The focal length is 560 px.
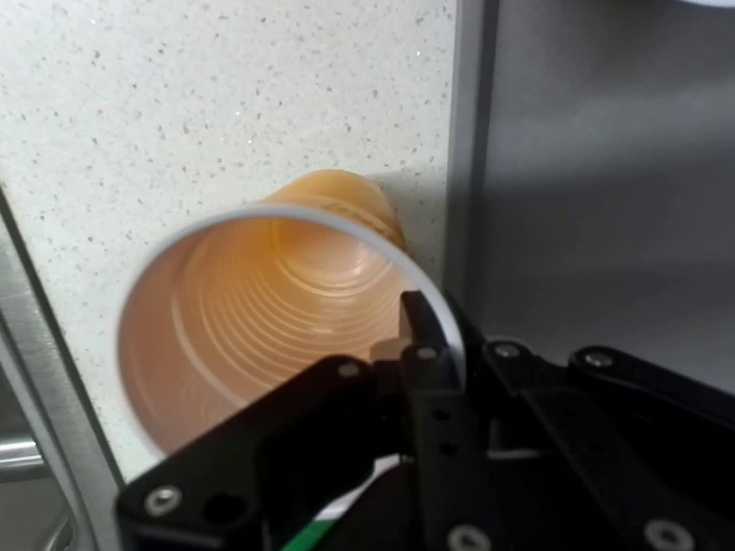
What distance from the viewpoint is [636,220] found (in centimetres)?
29.0

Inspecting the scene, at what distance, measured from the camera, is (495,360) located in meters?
0.127

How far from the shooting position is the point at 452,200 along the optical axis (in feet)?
0.925

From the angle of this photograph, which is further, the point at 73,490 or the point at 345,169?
the point at 73,490

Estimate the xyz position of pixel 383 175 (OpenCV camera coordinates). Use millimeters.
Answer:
(8, -50, 282)

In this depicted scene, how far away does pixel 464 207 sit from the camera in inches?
11.13

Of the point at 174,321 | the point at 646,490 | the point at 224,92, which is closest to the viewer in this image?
the point at 646,490

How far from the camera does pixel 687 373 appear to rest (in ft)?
1.069

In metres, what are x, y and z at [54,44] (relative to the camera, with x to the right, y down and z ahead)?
(-0.149, -0.110, 0.255)

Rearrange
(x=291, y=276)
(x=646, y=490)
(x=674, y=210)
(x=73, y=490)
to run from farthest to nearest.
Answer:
(x=73, y=490) > (x=674, y=210) > (x=291, y=276) > (x=646, y=490)

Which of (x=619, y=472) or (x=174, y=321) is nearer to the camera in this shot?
(x=619, y=472)

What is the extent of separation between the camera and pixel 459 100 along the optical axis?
0.255 m

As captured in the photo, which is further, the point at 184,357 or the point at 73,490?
the point at 73,490

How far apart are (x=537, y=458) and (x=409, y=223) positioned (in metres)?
0.204

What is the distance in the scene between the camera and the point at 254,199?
0.286 meters

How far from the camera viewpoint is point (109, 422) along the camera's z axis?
343mm

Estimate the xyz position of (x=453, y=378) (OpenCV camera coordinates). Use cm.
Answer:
(1.8, 2.1, 11.7)

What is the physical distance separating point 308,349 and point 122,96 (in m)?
0.159

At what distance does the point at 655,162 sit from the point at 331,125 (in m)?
0.157

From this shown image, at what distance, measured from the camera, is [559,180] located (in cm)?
28.1

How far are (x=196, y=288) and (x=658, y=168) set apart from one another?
0.225 metres

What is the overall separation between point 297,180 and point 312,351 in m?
0.090

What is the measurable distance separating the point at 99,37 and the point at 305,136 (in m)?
0.107
